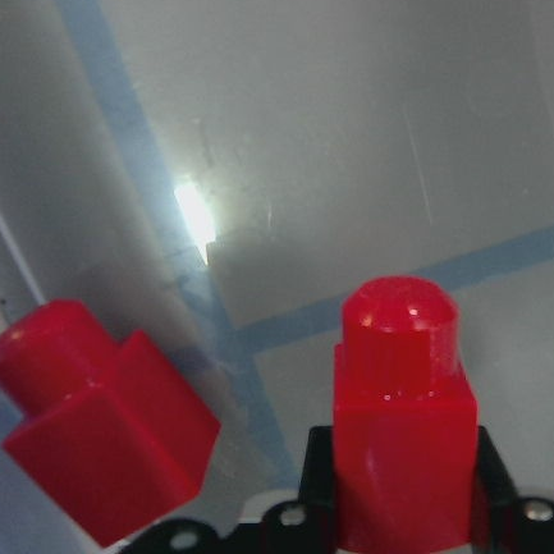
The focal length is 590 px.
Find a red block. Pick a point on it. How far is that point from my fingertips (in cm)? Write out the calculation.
Where the fingertips would meet: at (397, 462), depth ≈ 16.0 cm
Red block: at (115, 435), depth ≈ 13.8 cm
Ahead = object depth - fingertip depth = 13.8 - 16.0 = -2.2 cm
Right of the fingertips ≈ -6.7 cm
Down from the fingertips ≈ -1.4 cm
Total distance = √(ahead² + right² + down²) = √((-2.2)² + (-6.7)² + (-1.4)²) = 7.2 cm
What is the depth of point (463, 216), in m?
0.169
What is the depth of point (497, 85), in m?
0.160
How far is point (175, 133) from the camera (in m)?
0.157
